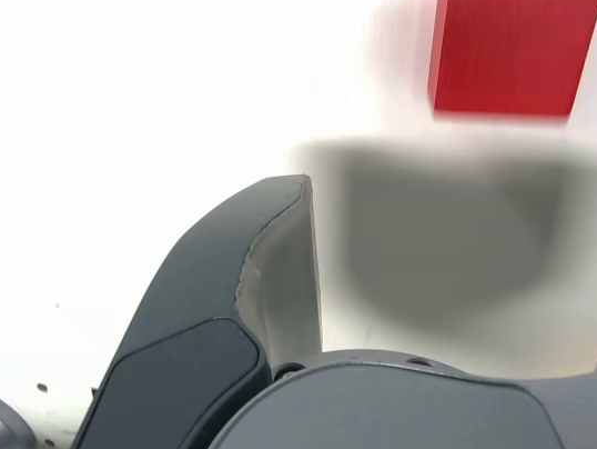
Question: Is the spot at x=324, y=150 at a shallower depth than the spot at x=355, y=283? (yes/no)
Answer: Yes.

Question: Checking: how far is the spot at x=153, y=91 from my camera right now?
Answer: Approximately 0.191 metres.

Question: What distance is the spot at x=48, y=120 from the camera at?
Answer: About 0.208 metres.

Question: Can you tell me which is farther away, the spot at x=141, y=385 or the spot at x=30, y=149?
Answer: It would be the spot at x=30, y=149.

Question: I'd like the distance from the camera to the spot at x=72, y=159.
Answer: Somewhere near 0.216 metres.

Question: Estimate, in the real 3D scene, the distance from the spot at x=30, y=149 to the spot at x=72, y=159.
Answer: Roughly 0.023 metres.

